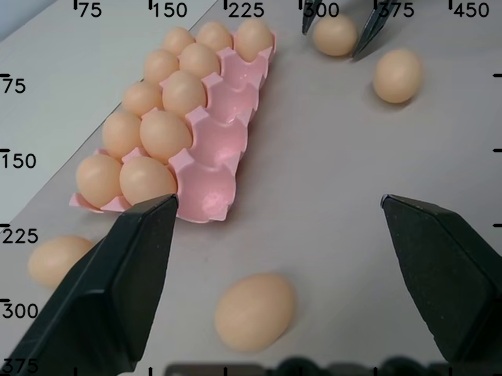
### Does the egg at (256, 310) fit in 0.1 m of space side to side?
yep

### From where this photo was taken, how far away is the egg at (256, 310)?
0.161 m

